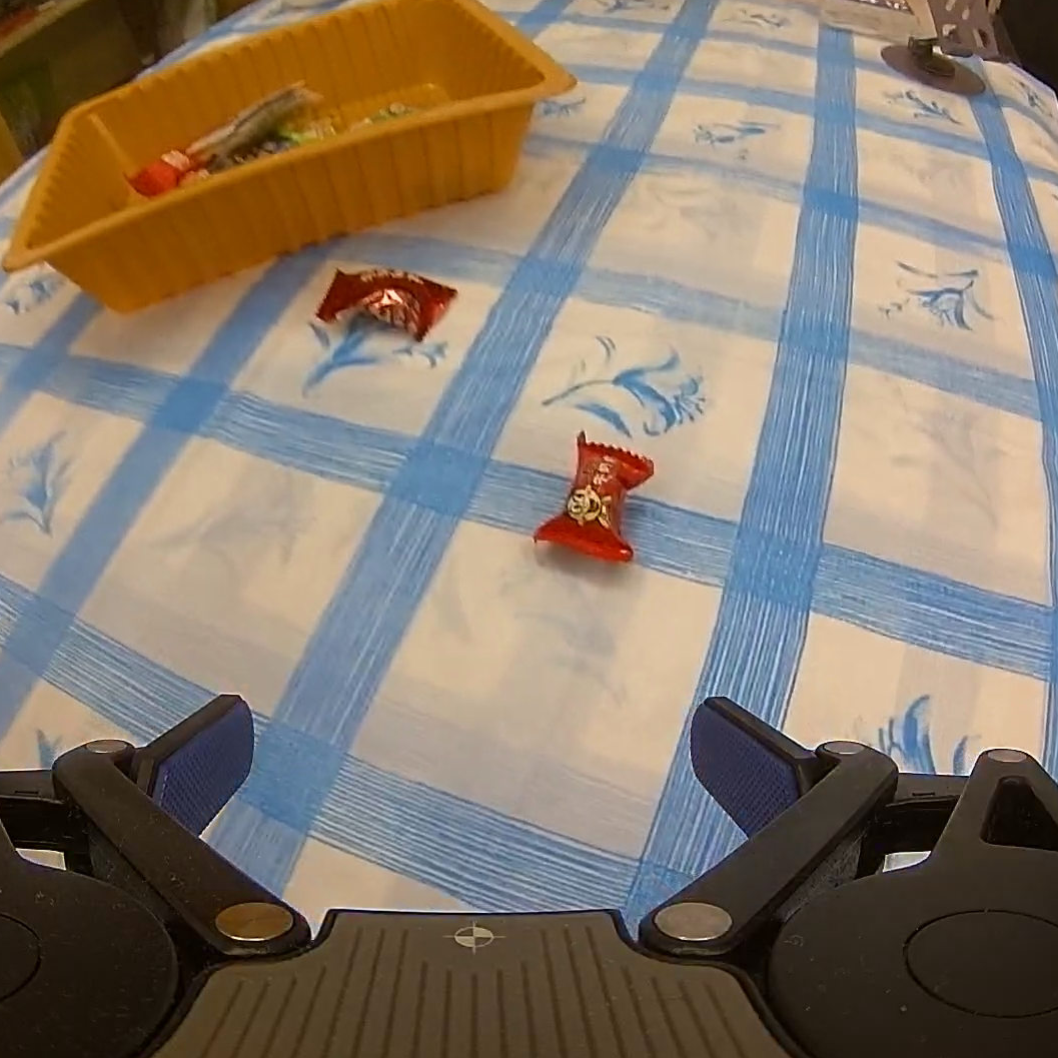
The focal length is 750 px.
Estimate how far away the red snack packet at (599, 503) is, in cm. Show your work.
Real size: about 3.6 cm
Edge pixels: (581, 552), (621, 448)
Apparent size = sqrt((621 - 581)^2 + (552 - 448)^2) = 111 px
Distance from the camera = focal length * real size / apparent size = 750 * 3.6 / 111 = 24.3 cm
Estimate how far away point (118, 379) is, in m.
0.316
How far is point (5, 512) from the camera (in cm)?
28.2
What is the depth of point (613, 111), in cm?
39.2
